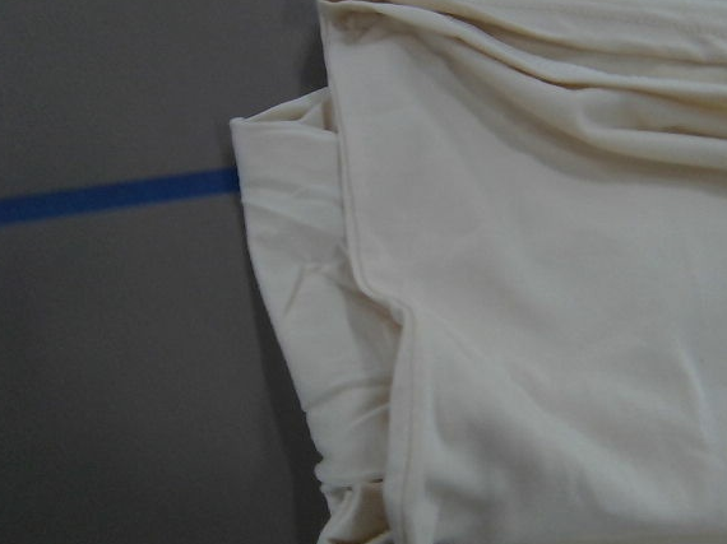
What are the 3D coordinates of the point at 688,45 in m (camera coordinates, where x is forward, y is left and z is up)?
(0.254, -0.141, 0.099)

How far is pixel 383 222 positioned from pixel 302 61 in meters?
0.088

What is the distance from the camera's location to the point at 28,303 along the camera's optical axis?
0.753 feet

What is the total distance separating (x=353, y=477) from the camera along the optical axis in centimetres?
17.8

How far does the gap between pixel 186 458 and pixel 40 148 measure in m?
0.145

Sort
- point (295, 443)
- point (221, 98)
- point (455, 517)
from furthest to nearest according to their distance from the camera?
point (221, 98), point (295, 443), point (455, 517)

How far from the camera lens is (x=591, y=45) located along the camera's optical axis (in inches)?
10.05

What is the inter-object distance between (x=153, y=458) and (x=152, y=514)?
1.8 centimetres

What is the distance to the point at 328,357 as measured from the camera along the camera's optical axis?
202 mm

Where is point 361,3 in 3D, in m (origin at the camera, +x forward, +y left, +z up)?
(0.250, 0.001, 0.114)

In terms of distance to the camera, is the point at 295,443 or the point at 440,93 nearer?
the point at 295,443

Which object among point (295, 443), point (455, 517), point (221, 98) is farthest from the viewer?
point (221, 98)

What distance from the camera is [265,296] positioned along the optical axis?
21.7cm

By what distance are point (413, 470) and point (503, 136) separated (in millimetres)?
143

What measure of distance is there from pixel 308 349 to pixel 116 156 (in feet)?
0.395

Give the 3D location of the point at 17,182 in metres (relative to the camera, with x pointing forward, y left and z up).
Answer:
(0.246, 0.143, 0.037)

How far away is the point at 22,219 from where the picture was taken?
0.791 ft

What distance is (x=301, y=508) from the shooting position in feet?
0.661

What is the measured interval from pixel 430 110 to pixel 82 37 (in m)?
0.160

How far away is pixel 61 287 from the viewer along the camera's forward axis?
0.758ft

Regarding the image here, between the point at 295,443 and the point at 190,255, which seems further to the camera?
the point at 190,255

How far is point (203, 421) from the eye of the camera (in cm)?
21.3

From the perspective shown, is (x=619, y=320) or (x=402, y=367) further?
(x=619, y=320)
